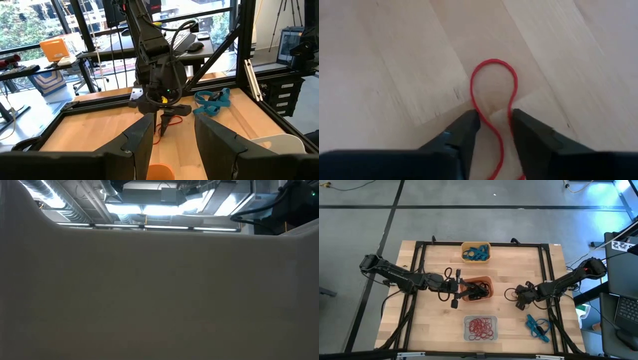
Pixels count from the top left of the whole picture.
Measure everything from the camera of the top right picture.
Prompt: Distance of the wooden table at x=384, y=59 from camera < 2 inches? True or false?
Response: False.

Prompt: how far away is pixel x=506, y=141 from the camera in this shot
Response: About 4.0 inches.

Prompt: Depth to pixel x=456, y=109, please.
Response: About 4.0 inches.

Prompt: camera to pixel x=339, y=122 distance pls
Response: About 3.9 inches.

Prompt: For the log: distance between the wooden table at x=384, y=59 and pixel x=456, y=109?
Response: About 2.2 inches.

Prompt: Give the depth of pixel x=554, y=109 relative to the camera.
Response: About 4.0 inches.

